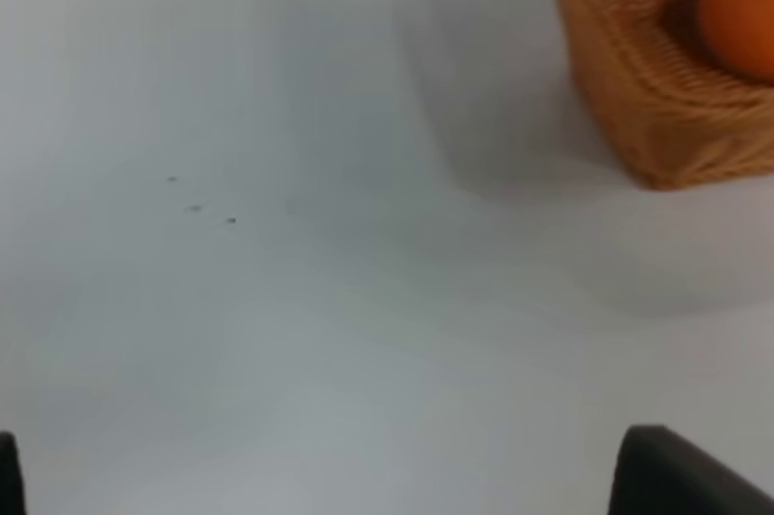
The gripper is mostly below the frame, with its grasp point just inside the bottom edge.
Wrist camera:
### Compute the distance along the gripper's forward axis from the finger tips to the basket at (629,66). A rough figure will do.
32 centimeters.

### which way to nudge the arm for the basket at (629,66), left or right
Right.

